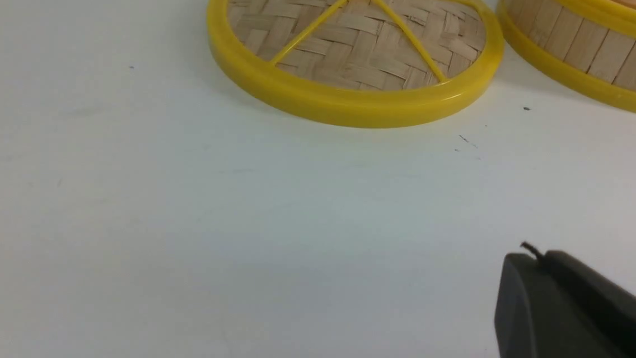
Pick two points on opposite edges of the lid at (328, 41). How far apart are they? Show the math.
True span ≈ 20.3 cm
Opposite edges: (210, 41), (504, 41)
Span in the image = 504 − 210 = 294 px
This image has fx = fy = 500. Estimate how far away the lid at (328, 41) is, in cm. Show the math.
Distance = focal length × true span / span in the image = 500 × 20.3 / 294 = 34.5 cm
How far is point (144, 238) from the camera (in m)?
0.23
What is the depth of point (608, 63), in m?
0.34
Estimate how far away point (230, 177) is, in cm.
26.6
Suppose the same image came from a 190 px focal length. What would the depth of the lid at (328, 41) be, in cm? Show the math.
Distance = focal length × true span / span in the image = 190 × 20.3 / 294 = 13.1 cm
